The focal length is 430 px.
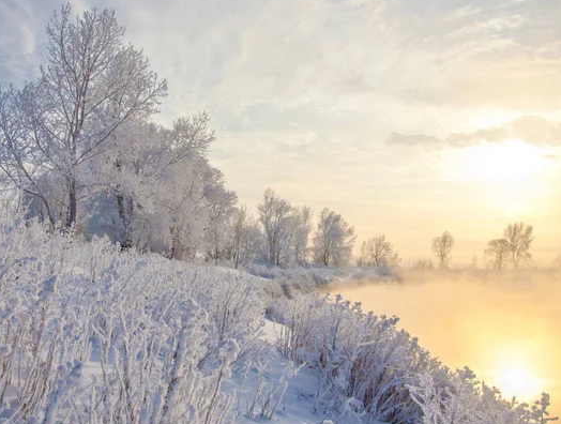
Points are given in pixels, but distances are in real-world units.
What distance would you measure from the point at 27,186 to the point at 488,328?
15465 millimetres

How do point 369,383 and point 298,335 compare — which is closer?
point 369,383

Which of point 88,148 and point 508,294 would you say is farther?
point 508,294

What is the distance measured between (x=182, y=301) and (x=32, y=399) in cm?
94

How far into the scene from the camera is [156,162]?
18.5 m

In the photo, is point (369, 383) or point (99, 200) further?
point (99, 200)

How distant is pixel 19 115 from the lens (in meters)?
12.0

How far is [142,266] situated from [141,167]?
14.3 metres

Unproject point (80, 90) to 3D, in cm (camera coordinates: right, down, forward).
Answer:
(-606, -369, 1295)

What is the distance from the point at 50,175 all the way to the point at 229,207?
15.5 m

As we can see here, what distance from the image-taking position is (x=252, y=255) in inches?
1933

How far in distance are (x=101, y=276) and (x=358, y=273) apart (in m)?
31.6

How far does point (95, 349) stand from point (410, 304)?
63.8 ft

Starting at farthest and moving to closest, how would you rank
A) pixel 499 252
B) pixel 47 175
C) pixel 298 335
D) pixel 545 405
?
1. pixel 499 252
2. pixel 47 175
3. pixel 298 335
4. pixel 545 405

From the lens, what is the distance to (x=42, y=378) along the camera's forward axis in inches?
86.6

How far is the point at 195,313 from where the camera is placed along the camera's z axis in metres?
1.86

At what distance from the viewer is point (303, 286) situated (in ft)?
76.7

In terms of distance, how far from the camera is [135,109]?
1386 cm

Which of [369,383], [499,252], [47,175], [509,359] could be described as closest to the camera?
[369,383]

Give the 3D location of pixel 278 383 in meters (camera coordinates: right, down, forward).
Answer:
(-0.01, 1.30, 3.25)

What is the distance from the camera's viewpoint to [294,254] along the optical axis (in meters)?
53.3

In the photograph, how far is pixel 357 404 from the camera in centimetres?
378

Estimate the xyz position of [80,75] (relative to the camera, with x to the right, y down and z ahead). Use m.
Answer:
(-6.09, -4.16, 13.00)
